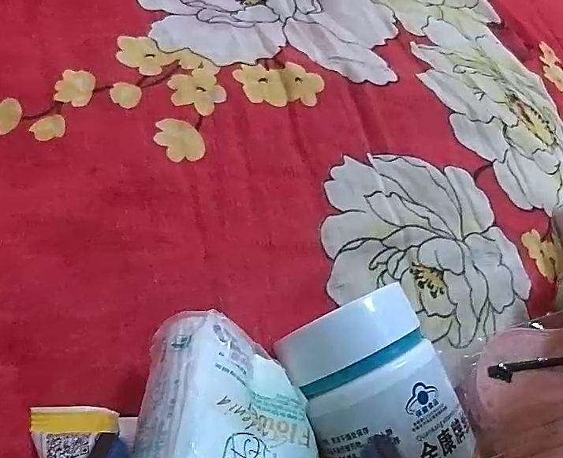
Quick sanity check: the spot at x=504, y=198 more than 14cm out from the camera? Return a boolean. True
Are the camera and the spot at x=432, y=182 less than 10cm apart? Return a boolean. False
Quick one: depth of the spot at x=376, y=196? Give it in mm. ~210mm.
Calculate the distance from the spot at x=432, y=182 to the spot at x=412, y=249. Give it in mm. ~40mm.
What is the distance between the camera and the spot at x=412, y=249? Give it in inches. ~8.0in.
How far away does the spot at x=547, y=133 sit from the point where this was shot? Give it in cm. ~28.8cm.
